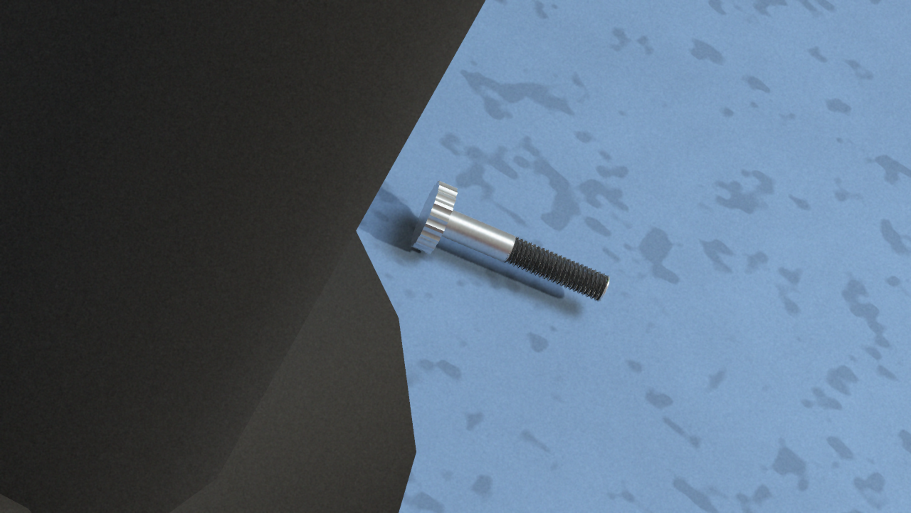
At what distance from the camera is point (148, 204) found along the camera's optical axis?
243mm

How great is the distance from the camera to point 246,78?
23.3 centimetres

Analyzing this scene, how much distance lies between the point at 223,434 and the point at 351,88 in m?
0.058

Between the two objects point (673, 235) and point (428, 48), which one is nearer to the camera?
point (428, 48)

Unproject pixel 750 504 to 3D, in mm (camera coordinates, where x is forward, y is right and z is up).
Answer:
(517, 58, -49)

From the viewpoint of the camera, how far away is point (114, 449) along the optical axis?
0.270 metres

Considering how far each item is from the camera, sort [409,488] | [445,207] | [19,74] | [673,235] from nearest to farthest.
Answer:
[19,74] < [409,488] < [445,207] < [673,235]

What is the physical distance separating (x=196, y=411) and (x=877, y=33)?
0.414m

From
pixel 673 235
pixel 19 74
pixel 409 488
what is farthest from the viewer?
pixel 673 235

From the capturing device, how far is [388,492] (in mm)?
321

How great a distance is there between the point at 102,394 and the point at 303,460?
0.049 metres

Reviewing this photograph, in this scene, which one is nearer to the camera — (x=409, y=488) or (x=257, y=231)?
(x=257, y=231)

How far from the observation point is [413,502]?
18.94 inches

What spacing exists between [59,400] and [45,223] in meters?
0.024

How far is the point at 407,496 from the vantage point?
48.1 cm

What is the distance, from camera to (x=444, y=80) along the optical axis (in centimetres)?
57.3

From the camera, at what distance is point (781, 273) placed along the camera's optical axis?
1.880 feet

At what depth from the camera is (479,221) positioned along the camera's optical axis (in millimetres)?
529

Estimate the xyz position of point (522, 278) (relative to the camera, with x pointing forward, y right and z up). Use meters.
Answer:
(0.537, 0.014, -0.004)

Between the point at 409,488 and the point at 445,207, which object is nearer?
the point at 409,488

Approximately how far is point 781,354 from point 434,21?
1.062 ft

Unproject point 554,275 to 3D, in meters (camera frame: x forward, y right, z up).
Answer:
(0.531, 0.020, -0.004)
